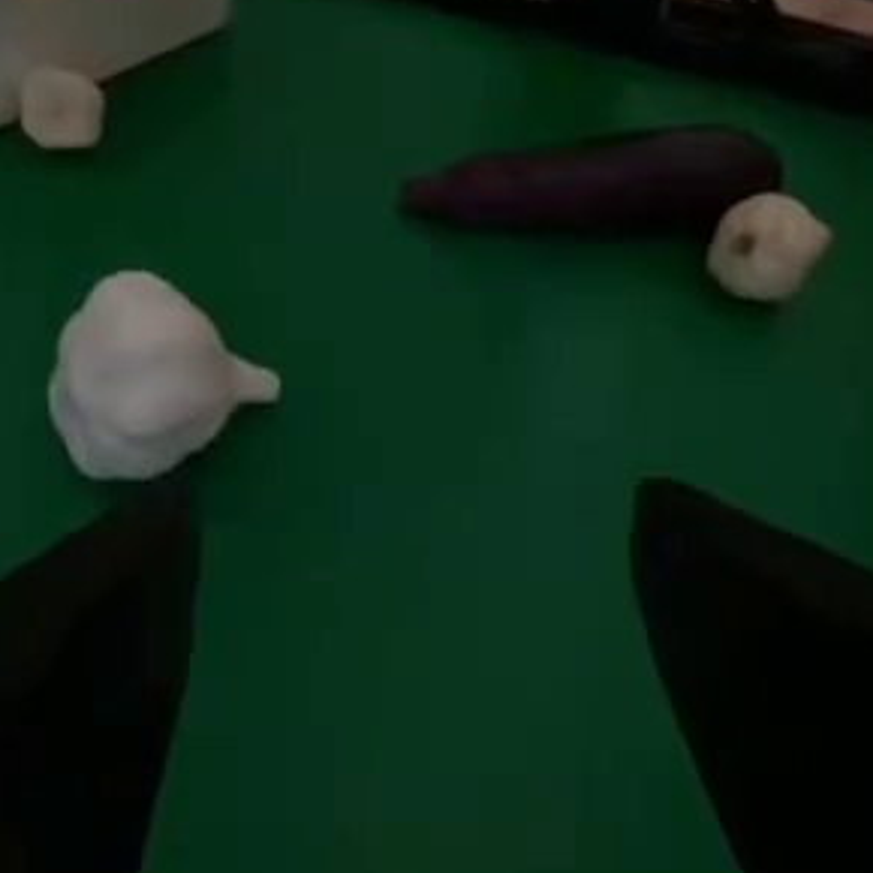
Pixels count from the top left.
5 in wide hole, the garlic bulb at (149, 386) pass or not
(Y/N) Y
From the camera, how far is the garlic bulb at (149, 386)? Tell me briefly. In camera coordinates, the garlic bulb at (149, 386) has a depth of 271 mm.
